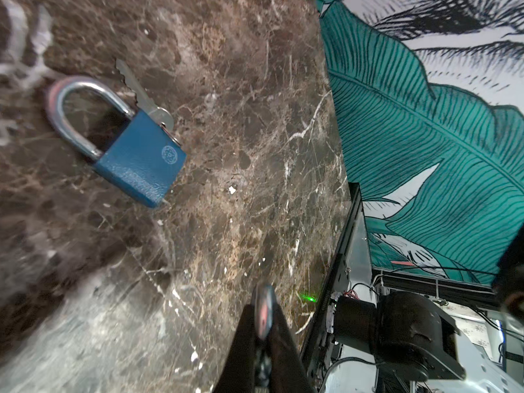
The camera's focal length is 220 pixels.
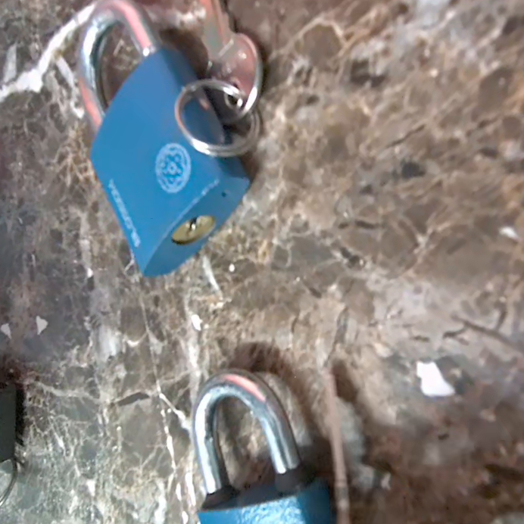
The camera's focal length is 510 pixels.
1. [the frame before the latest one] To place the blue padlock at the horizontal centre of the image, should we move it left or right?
right
